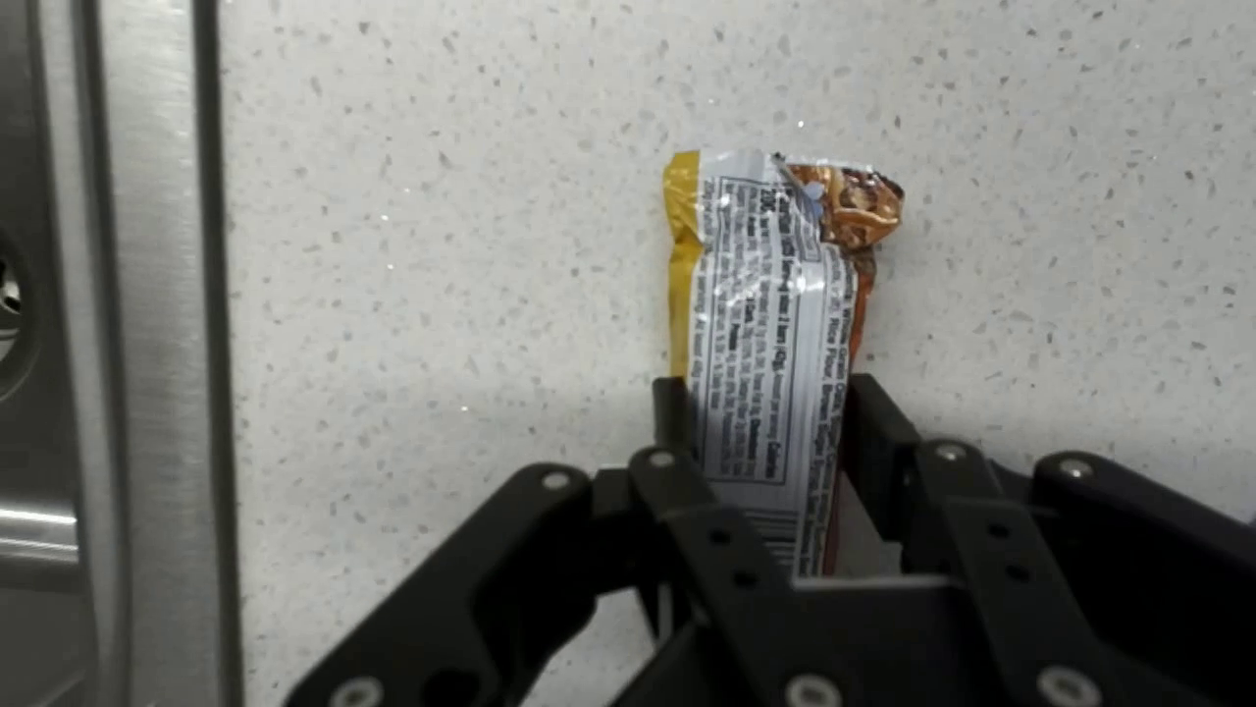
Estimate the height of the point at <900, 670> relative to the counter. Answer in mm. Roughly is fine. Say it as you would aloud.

One hundred sixteen millimetres

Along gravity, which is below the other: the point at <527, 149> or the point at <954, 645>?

The point at <527, 149>

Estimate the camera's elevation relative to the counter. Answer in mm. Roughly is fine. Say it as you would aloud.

One hundred eighty-eight millimetres

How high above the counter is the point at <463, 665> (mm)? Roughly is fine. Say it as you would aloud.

One hundred seventeen millimetres

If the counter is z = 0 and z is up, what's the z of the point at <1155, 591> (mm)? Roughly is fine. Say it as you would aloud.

Eighty-six millimetres

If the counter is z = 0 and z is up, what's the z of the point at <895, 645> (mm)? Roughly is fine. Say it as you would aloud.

One hundred twelve millimetres

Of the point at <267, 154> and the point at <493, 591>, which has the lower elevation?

The point at <267, 154>

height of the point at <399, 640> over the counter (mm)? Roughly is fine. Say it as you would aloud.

One hundred fourteen millimetres

